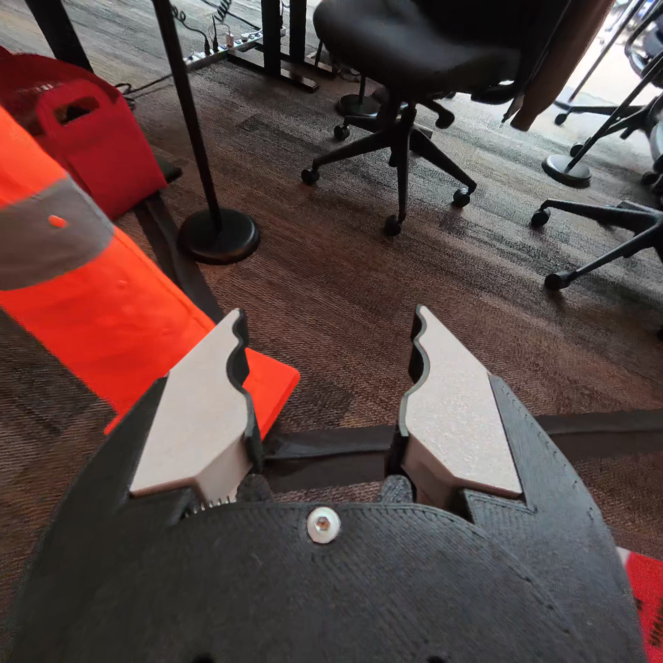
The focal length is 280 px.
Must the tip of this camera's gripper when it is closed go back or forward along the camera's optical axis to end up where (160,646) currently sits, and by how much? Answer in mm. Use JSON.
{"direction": "back", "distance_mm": 115}

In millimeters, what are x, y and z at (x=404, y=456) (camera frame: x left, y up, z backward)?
(-19, -33, -72)

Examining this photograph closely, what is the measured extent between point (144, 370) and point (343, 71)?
83.70 inches

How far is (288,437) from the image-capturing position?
2.055ft

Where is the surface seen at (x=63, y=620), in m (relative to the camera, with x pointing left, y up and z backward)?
(0.042, -0.045, -0.043)

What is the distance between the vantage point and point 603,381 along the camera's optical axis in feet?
2.702

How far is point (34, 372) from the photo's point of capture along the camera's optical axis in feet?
2.041

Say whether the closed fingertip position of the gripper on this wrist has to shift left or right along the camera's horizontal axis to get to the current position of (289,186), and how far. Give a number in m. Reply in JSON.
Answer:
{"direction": "left", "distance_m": 0.162}

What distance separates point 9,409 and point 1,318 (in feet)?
0.823

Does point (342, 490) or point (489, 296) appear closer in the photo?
point (342, 490)

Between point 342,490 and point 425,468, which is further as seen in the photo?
point 342,490

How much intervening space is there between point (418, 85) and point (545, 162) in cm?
121.3

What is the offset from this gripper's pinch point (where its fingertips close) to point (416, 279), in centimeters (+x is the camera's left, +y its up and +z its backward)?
(-28.4, 16.1, -77.9)

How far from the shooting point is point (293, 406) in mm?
666

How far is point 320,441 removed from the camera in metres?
0.633

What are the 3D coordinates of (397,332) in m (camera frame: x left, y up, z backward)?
(-0.194, -0.004, -0.813)

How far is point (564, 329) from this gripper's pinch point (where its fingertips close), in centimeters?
107.1

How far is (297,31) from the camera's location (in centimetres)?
156.6

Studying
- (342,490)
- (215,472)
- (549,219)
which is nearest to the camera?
(215,472)

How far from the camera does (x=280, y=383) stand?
1.942 ft

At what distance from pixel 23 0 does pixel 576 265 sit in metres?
3.203

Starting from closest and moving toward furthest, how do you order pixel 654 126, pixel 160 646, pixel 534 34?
pixel 160 646
pixel 534 34
pixel 654 126

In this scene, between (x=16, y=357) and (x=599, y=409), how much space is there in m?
1.480

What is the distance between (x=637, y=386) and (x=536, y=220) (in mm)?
710

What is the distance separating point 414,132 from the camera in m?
1.021

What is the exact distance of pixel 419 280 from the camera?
0.928m

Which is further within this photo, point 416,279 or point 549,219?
point 549,219
